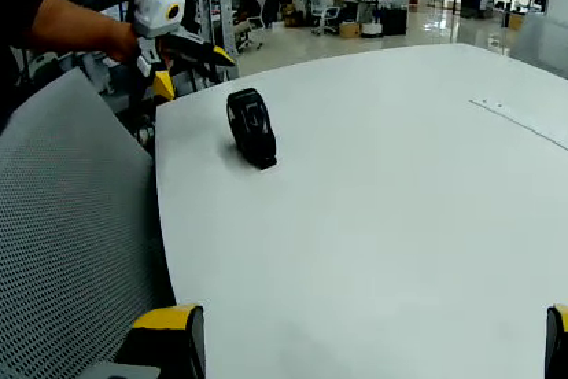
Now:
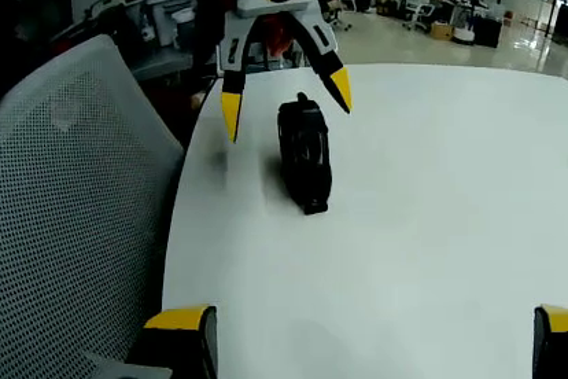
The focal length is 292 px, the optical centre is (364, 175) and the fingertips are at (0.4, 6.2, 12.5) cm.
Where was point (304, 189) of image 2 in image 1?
[257, 153]
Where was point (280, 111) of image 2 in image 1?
[228, 101]
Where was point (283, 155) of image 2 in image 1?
[235, 136]
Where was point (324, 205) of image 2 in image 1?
[274, 159]
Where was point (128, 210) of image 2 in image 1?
[118, 216]
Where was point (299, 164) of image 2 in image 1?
[250, 131]
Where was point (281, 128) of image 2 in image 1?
[231, 112]
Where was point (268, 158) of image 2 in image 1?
[224, 143]
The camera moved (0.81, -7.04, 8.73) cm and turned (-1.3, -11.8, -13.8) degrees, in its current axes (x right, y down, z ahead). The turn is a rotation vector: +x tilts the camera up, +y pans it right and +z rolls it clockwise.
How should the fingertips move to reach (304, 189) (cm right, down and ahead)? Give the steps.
Same point in image 1: (257, 153)
Lens distortion: small
Corrected for the turn = (257, 153) rotated by (1.3, 11.8, 13.8) degrees = (329, 131)
Parallax in y = 131 − 189 = -58 px
Pixels from centre = 131 − 175 = -44 px
Depth = (focal length × move down − pixels from centre × move ahead) ÷ parallax = (292 × (-7.04) − (-44) × 8.73) ÷ (-58) = (-2055.68 − (-384.12)) ÷ (-58) = -1671.56 ÷ (-58) = 28.8 cm
Right of the camera = (x − centre x) × depth ÷ focal length = (304 − 364) × 28.8 ÷ 292 = -5.9 cm
Down from the camera = (y − centre y) × depth ÷ focal length = (189 − 175) × 28.8 ÷ 292 = 1.4 cm
From the fingertips = (right, down, depth) − fingertips = (-5.9, 1.4, 28.8) − (0.4, 6.2, 12.5) = (-6.3, -4.8, 16.3) cm
If I closed now, would that point be between the fingertips? no
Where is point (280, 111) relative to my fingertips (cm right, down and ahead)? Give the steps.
Same point in image 1: (228, 101)
Lens distortion: too large to triangulate
Estimated depth ≈ 28.8 cm
Right of the camera ≈ -8.7 cm
Down from the camera ≈ -6.6 cm
From the fingertips = (right, down, depth) − fingertips = (-8.7, -6.6, 28.8) − (0.4, 6.2, 12.5) = (-9.1, -12.8, 16.3) cm
If I closed now, would that point be between the fingertips? no
